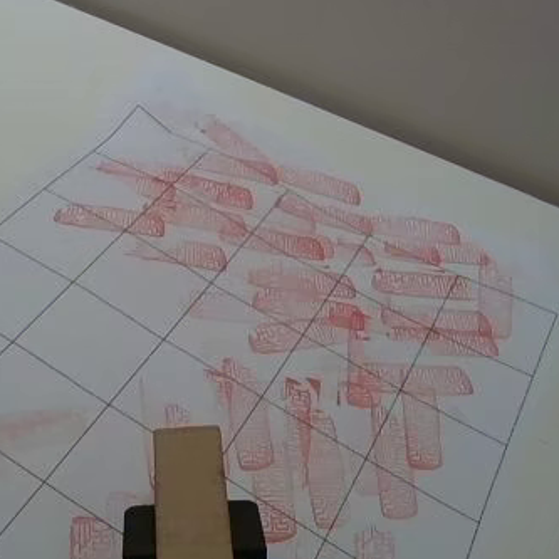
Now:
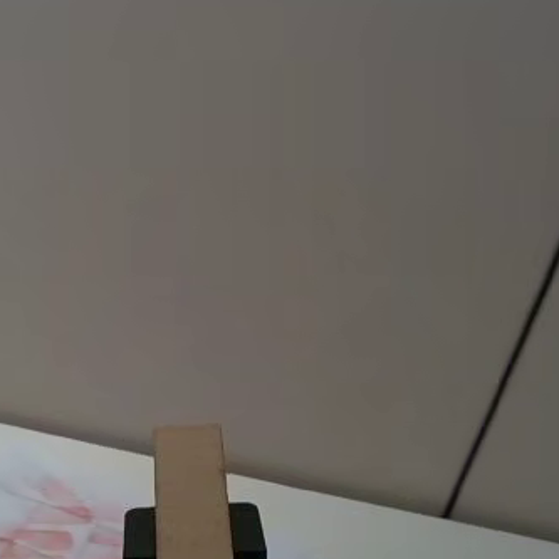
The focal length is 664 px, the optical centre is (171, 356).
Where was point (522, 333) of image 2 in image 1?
out of view
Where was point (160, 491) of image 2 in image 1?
moved
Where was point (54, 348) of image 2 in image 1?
out of view
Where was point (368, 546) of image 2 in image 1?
out of view
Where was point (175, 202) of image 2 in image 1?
out of view
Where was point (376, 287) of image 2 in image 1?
out of view
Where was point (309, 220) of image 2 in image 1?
out of view
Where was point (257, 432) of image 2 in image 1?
[527, 109]
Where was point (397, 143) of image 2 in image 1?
out of view
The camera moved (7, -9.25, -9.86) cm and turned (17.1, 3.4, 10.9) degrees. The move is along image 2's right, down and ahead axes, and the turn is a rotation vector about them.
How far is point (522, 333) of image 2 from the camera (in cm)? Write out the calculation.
Match in image 1: out of view, so can't triangulate
Depth ≈ 33.1 cm
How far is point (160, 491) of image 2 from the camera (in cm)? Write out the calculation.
Match in image 1: it moved, so can't triangulate
Depth ≈ 16.7 cm
